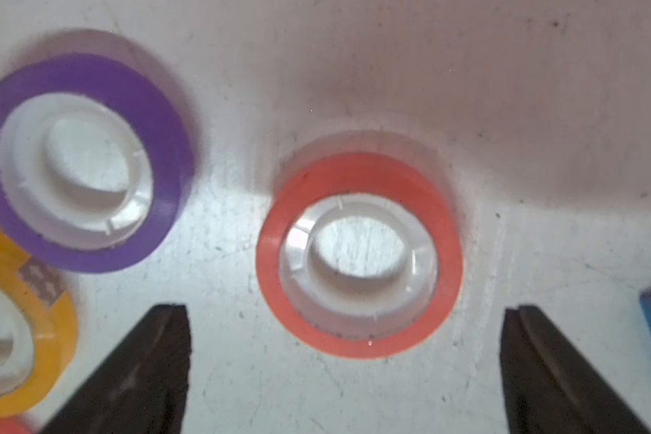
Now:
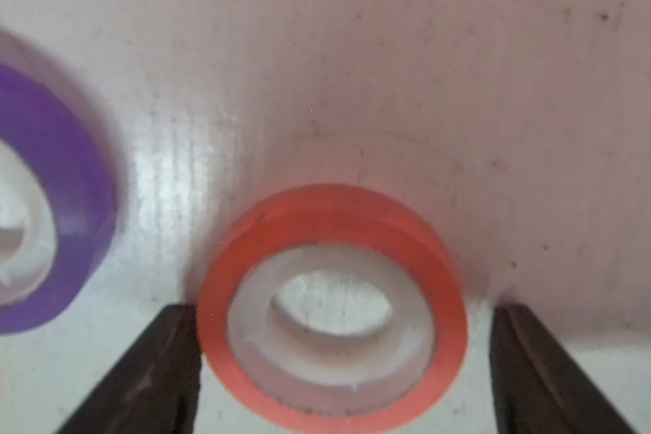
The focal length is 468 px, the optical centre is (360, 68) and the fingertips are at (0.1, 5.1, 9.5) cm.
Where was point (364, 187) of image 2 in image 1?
[383, 153]
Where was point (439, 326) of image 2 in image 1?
[441, 266]
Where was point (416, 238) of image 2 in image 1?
[423, 190]
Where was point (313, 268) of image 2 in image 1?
[344, 215]
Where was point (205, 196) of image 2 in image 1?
[262, 161]
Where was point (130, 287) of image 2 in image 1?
[201, 235]
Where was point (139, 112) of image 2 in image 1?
[216, 97]
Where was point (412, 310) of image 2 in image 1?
[421, 251]
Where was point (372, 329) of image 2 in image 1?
[389, 271]
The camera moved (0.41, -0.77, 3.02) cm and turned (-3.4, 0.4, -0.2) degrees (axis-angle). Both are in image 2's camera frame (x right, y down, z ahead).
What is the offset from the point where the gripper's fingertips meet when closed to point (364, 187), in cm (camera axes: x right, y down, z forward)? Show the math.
Same point in image 1: (383, 153)
Lens distortion: small
Without the rotation = (383, 153) rotated by (3.4, -0.4, 0.2) degrees = (379, 125)
Shift in y = 125 - 187 = -62 px
Pixels from centre = 125 - 68 = 57 px
Depth = (focal length * move down - pixels from centre * move ahead) / shift = (468 * (-0.77) - 57 * 3.02) / (-62) = (-360.36 - 172.14) / (-62) = -532.5 / (-62) = 8.6 cm
Right of the camera ≈ 0.1 cm
Down from the camera ≈ 2.0 cm
From the fingertips = (right, down, depth) - fingertips = (0.1, 2.0, 8.6) - (0.1, 5.1, 9.5) = (0.0, -3.1, -0.9) cm
Would the fingertips close on that exact spot? no
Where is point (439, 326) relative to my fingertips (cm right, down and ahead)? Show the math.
Same point in image 1: (441, 266)
Lens distortion: small
Without the rotation = (441, 266) rotated by (3.4, -0.4, 0.2) degrees = (435, 234)
Shift in y = 234 - 326 = -92 px
Pixels from centre = 234 - 68 = 166 px
Depth = (focal length * move down - pixels from centre * move ahead) / shift = (468 * (-0.77) - 166 * 3.02) / (-92) = (-360.36 - 501.32) / (-92) = -861.68 / (-92) = 9.4 cm
Right of the camera ≈ 1.6 cm
Down from the camera ≈ 4.8 cm
From the fingertips = (right, down, depth) - fingertips = (1.6, 4.8, 9.4) - (0.1, 5.1, 9.5) = (1.5, -0.3, -0.1) cm
Would the fingertips close on that exact spot? yes
